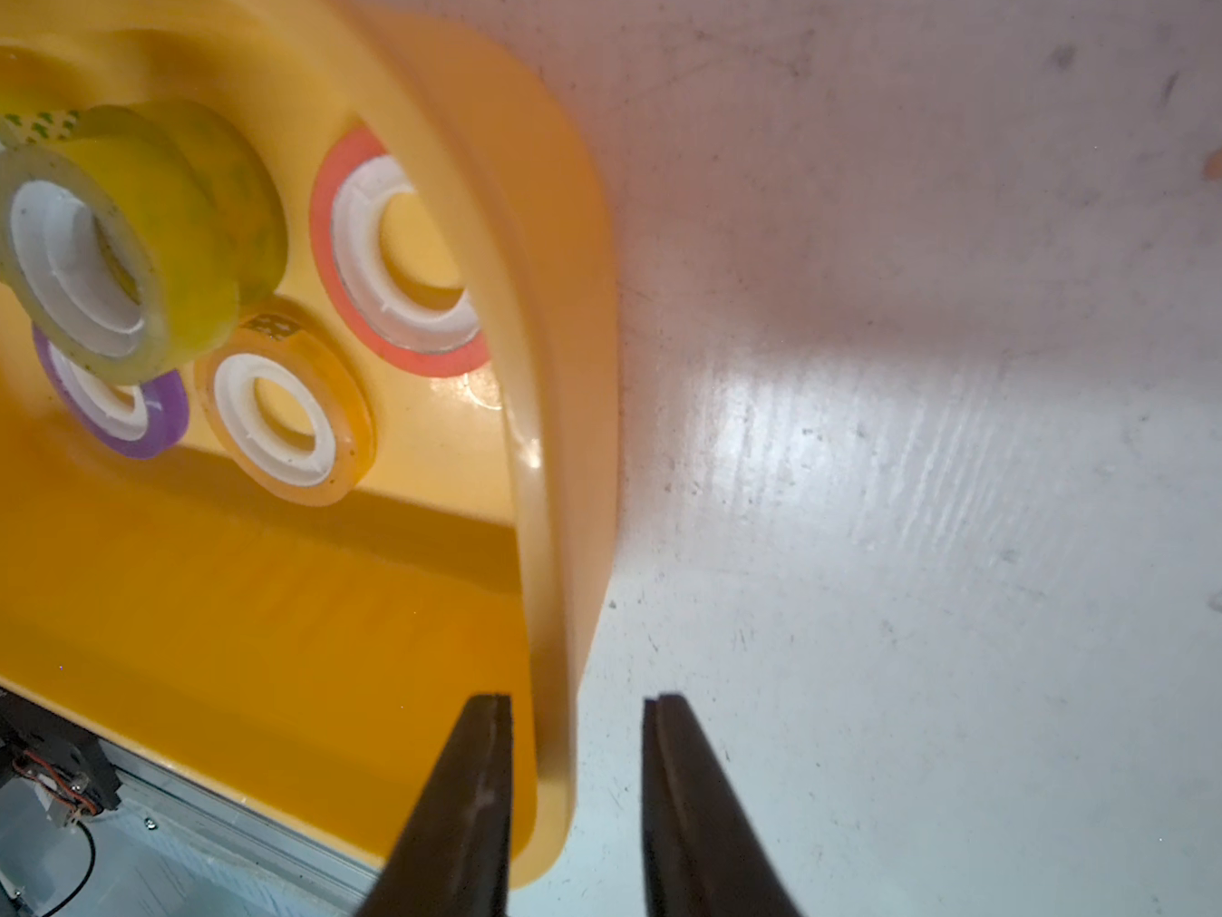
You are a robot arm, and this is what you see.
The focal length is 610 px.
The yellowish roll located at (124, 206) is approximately 0.053 m in width.
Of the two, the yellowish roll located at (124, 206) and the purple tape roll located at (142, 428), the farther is the purple tape roll.
